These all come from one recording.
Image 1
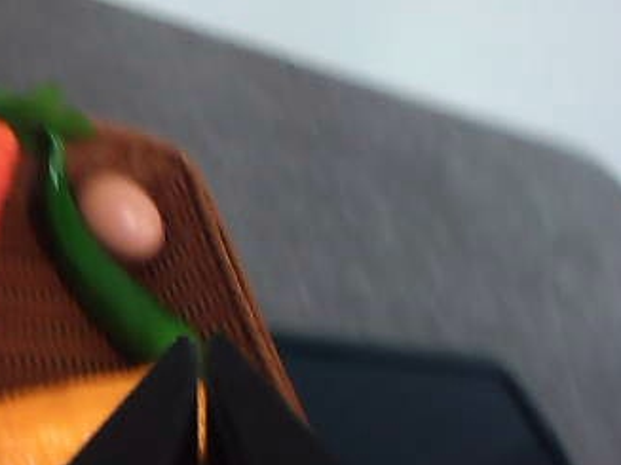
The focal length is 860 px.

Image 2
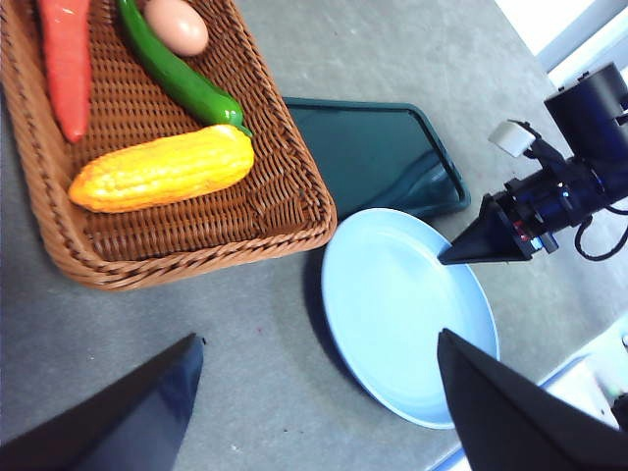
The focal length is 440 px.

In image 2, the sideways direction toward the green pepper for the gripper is left.
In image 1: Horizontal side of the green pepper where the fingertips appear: right
